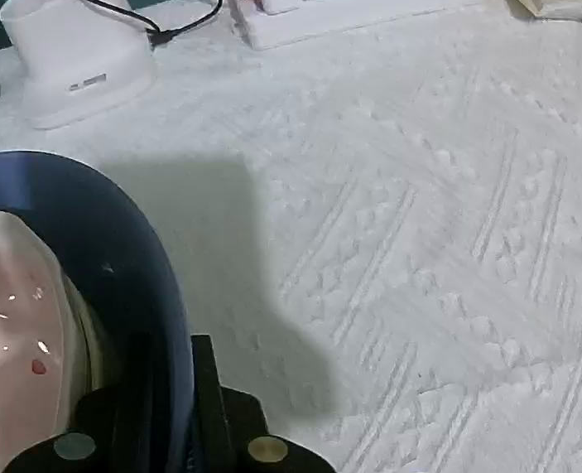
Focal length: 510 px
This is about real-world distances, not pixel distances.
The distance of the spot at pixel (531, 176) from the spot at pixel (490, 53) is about 103mm.
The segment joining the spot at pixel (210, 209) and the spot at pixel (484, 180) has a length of 144mm.
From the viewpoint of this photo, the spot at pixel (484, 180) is 251mm away.
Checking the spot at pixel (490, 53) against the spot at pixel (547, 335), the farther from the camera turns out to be the spot at pixel (490, 53).
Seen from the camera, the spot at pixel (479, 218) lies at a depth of 239mm.
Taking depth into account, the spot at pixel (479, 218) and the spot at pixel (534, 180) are 42mm apart.
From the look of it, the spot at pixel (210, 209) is 263mm from the camera.
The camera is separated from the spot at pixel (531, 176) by 248mm.
